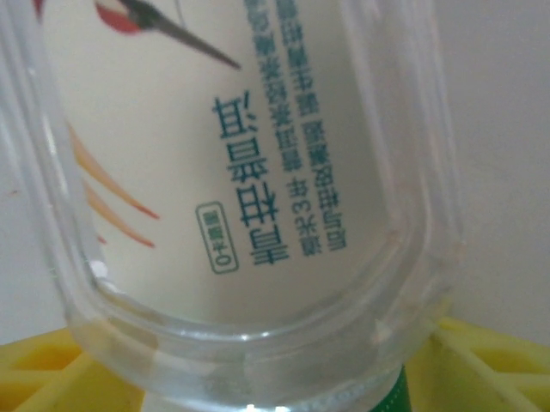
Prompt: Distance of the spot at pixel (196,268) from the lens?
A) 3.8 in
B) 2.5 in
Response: A

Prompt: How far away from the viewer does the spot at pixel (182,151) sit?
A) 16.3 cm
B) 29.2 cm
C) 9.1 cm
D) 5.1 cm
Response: C

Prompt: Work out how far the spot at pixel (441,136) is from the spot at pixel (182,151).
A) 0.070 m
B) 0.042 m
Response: A

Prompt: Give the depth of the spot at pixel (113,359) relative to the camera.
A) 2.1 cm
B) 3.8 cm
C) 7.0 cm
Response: C

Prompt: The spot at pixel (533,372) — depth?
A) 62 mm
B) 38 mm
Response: A

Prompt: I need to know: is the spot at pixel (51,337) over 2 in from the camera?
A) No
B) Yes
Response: B

